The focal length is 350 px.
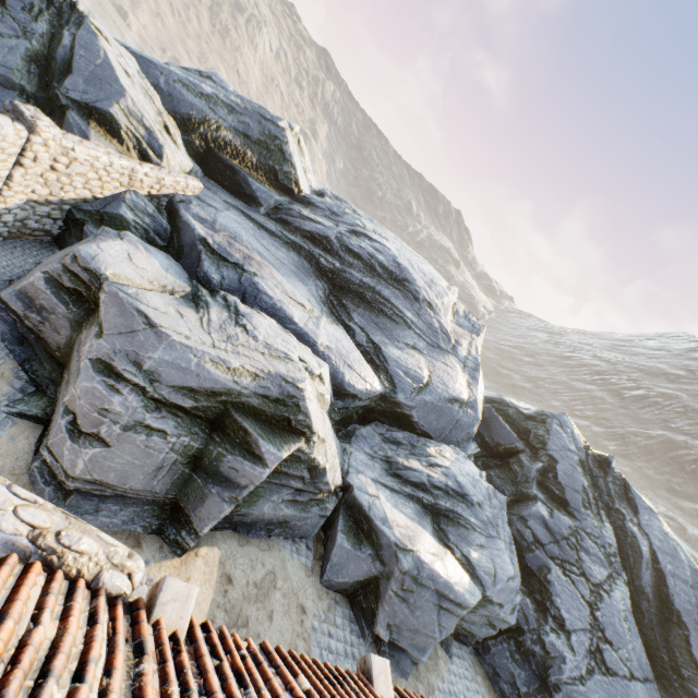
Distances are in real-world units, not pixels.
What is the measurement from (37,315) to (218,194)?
31.8ft

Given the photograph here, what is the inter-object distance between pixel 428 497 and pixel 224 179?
15.2 metres

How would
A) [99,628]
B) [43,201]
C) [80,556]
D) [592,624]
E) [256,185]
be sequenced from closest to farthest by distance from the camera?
1. [99,628]
2. [80,556]
3. [43,201]
4. [592,624]
5. [256,185]

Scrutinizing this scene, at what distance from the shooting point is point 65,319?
6852mm

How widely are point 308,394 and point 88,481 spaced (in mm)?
4027

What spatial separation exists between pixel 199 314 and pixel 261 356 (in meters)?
1.78

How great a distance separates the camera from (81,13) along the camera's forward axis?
1042cm

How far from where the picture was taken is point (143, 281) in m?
7.94

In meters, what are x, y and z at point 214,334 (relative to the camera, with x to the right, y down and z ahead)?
(-2.82, -0.31, 7.30)

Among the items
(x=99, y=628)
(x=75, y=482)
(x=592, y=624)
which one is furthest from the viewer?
(x=592, y=624)

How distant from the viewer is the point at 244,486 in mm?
6668

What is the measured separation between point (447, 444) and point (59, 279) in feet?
42.9

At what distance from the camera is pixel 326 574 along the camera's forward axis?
8.66 meters

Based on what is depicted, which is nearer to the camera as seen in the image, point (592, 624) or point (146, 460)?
point (146, 460)

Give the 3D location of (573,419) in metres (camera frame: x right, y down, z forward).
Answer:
(45.35, 14.24, 70.62)

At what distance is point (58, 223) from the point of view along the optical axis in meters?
9.45

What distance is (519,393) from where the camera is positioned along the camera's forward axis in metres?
76.2

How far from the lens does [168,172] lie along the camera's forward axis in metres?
11.4

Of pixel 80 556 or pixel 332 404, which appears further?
pixel 332 404

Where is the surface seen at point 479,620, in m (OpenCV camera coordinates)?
(3.91, 8.12, 10.46)

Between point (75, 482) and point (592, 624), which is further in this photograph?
point (592, 624)

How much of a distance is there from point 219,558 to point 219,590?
58 centimetres

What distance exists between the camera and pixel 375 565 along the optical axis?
8.76 meters
